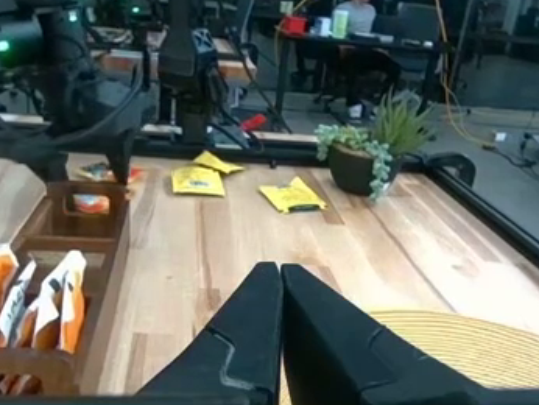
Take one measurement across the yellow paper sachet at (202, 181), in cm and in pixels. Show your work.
Real span ≈ 6.4 cm
Endpoints: (172, 181), (221, 181)
Span in pixels = 221 - 172 = 49 px
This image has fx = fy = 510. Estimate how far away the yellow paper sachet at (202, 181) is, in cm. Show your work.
Depth = focal length * real span / span in pixels = 510 * 6.4 / 49 = 66.6 cm
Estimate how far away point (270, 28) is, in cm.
431.7
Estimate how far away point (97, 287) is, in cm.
34.4
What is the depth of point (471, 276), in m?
0.50
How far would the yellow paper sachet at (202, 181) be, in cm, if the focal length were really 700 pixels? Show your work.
Depth = focal length * real span / span in pixels = 700 * 6.4 / 49 = 91.4 cm
